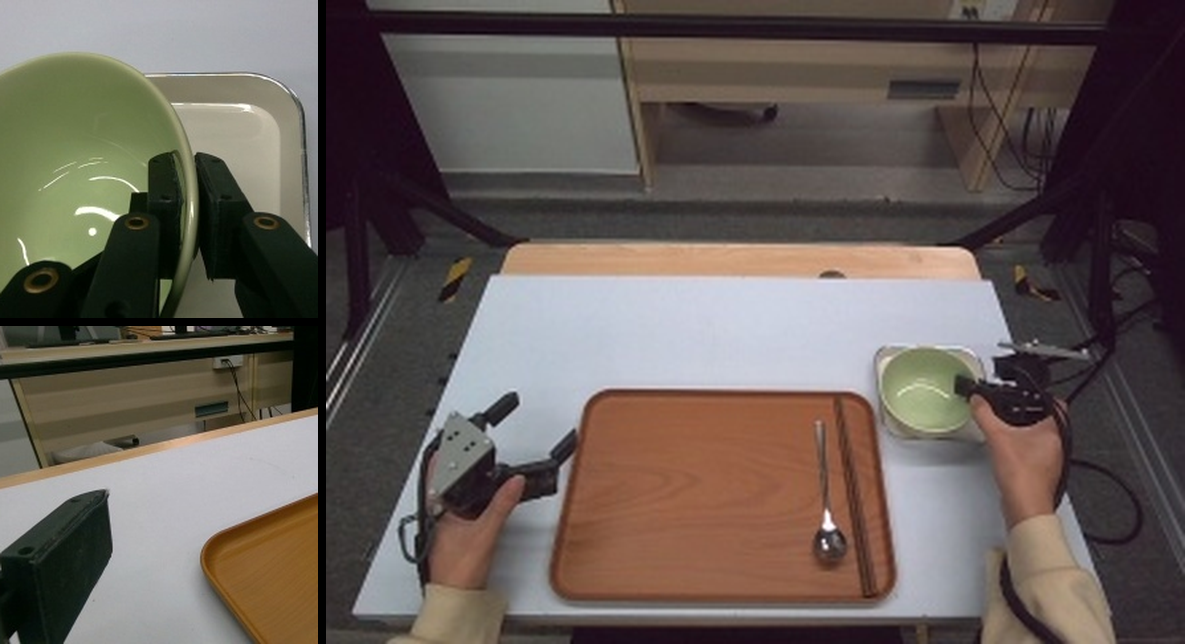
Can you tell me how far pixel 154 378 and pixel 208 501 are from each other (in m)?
1.206

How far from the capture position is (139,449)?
484mm

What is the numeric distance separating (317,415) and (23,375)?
85.7 cm

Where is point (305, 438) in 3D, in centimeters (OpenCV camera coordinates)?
(22.0, -7.1, 40.3)

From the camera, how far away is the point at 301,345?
1.226m

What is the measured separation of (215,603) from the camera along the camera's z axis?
0.575 ft

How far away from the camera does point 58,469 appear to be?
443 mm

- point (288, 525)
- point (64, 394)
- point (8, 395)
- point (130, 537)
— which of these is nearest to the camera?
point (288, 525)

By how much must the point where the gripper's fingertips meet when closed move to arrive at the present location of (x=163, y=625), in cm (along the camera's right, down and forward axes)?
(-2.6, 7.6, 5.9)

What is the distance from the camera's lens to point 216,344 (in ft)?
3.830

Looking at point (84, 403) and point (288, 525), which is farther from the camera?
point (84, 403)

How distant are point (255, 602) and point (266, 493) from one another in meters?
0.138

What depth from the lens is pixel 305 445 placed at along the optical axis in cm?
37.9

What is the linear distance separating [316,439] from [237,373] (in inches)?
48.37

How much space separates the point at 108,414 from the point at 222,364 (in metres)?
0.627

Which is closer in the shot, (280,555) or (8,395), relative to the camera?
(280,555)

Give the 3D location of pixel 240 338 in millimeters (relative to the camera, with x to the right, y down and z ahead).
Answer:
(366, -663, 1249)

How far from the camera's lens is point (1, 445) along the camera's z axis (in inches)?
49.09

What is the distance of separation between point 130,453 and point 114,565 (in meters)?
0.275

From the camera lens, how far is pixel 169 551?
0.740 ft

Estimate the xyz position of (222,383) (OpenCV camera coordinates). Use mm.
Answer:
(334, -540, 1490)

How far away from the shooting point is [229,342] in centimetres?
117.5

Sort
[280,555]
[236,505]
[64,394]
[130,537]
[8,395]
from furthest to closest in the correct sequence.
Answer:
[64,394] > [8,395] > [236,505] > [130,537] > [280,555]

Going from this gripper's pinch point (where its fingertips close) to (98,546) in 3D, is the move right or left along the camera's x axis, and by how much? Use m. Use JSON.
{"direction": "left", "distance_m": 0.047}

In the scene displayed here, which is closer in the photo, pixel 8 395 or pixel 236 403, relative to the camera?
pixel 8 395

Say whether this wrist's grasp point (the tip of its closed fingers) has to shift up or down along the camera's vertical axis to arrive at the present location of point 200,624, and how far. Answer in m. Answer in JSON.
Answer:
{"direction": "down", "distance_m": 0.075}

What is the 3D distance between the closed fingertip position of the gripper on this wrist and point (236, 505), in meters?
0.168
